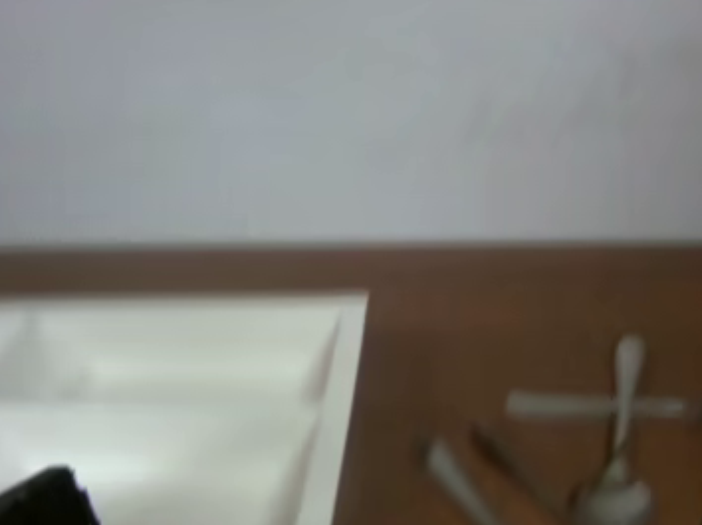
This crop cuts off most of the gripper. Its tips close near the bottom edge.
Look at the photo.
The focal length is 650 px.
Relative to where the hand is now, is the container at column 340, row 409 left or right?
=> left
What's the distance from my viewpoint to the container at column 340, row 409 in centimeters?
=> 39.2 centimeters
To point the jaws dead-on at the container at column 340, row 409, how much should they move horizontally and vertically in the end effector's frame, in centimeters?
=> left 3.3 centimeters, down 17.1 centimeters
